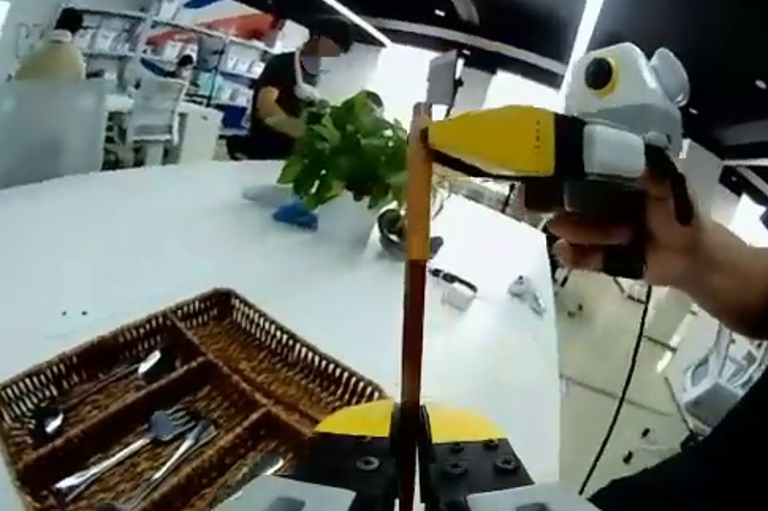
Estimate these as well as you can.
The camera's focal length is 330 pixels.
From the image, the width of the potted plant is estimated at 25.5 centimeters.
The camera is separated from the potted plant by 64.0 centimeters.
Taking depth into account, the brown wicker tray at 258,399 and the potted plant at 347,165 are 48.6 centimeters apart.
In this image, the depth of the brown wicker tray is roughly 24.9 centimeters.
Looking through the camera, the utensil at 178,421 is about 21.8 centimeters away.
